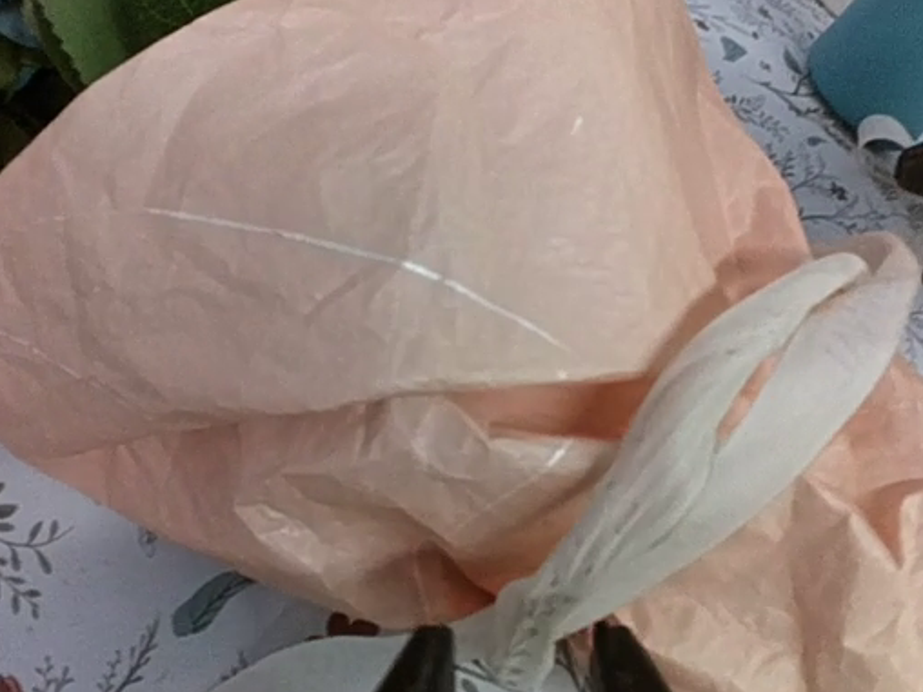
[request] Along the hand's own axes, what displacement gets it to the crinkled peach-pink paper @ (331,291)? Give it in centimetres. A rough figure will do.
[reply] left 3 centimetres, up 5 centimetres, forward 2 centimetres
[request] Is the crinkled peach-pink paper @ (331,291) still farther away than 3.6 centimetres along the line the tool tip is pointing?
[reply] no
